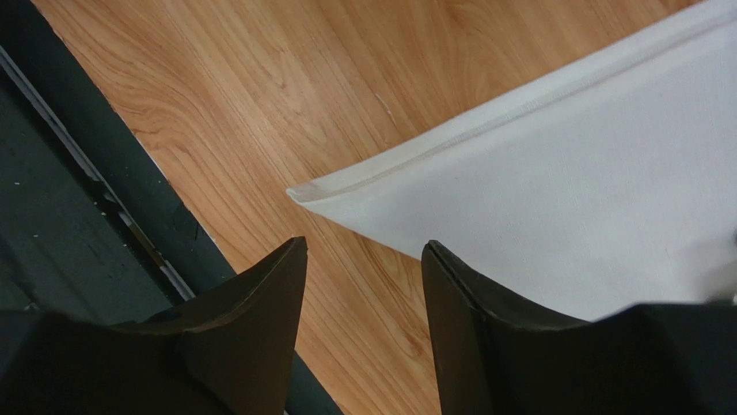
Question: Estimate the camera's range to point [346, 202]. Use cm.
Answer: Approximately 19.9 cm.

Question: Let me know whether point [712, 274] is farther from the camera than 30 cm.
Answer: No.

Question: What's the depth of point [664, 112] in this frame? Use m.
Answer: Roughly 0.189 m from the viewpoint.

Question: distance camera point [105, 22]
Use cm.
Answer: The camera is 18.8 cm from point [105, 22].

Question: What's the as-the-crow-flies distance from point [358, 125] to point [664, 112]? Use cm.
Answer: Estimated: 15.8 cm.

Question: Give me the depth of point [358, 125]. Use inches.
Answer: Point [358, 125] sits about 7.6 in away.

